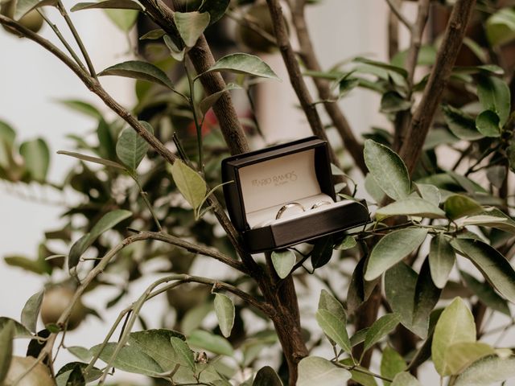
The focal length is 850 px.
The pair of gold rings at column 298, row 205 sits 653 millimetres from the camera.
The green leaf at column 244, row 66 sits 598 millimetres from the camera.
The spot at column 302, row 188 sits 671 millimetres from the camera.
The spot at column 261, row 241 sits 601 millimetres from the camera.
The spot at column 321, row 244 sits 625 millimetres from the camera.
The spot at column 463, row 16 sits 637 millimetres from the camera.
